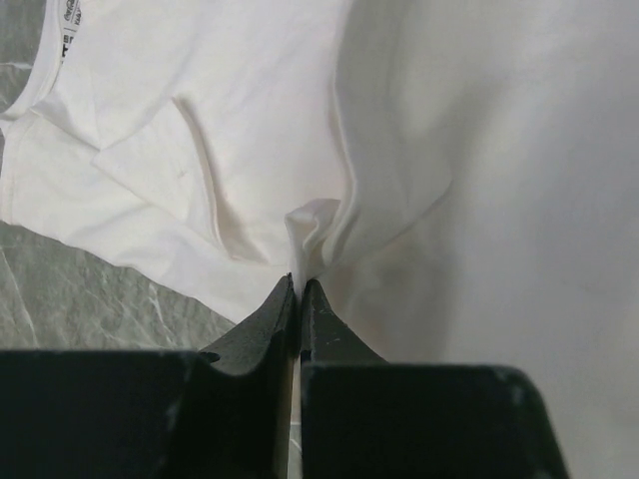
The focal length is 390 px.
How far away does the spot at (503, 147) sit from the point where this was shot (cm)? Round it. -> 17 centimeters
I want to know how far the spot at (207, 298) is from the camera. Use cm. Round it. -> 24 centimeters
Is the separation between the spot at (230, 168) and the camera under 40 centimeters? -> yes
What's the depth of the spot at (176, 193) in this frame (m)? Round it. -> 0.25 meters
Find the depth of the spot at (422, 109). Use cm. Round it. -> 19 centimeters
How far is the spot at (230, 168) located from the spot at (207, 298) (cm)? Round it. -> 8 centimeters
